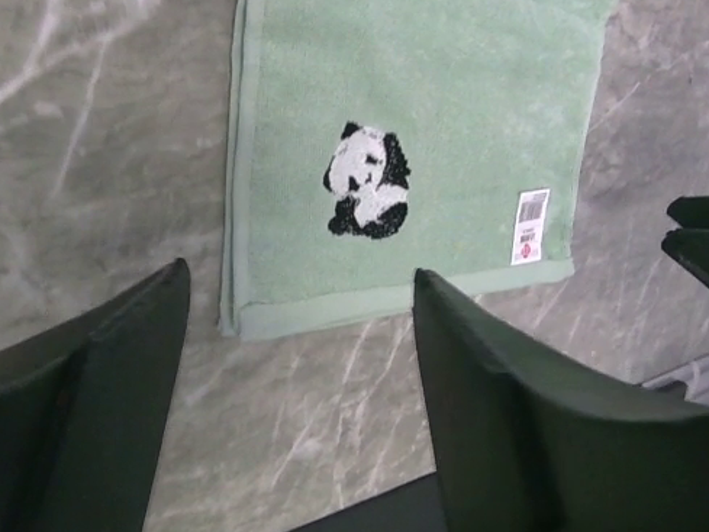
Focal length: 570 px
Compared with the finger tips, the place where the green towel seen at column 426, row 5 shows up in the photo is higher.
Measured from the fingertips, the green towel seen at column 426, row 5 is 191 mm away.
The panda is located 138 mm from the end effector's fingertips.
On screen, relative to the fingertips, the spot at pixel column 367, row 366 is lower.
